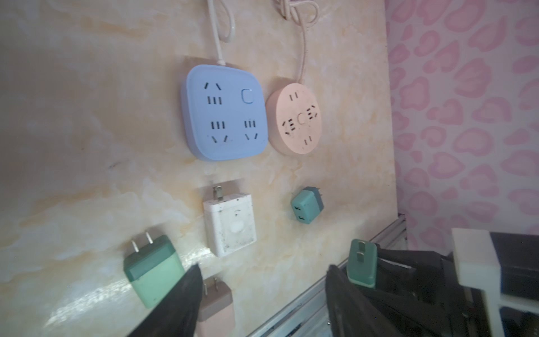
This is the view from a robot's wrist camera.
Which side of the image would the light green charger at pixel 154,270 move toward on its way to the teal charger at pixel 307,205, the left or the right?
Answer:
right
Would a finger opening of 1 inch be too small for the teal charger at pixel 307,205? (Y/N)
Answer:
Y.
Destination is the light green charger at pixel 154,270. Moving the teal charger at pixel 307,205 there: closer to the camera or farther from the camera?
Answer:
closer
Image-space vertical direction needed to move the white charger at pixel 229,214 onto the light green charger at pixel 154,270: up or down?
Answer:
down
Take the teal charger at pixel 307,205 as the reference point: in the frame, is the light green charger at pixel 154,270 up or down from it?
Answer:
down
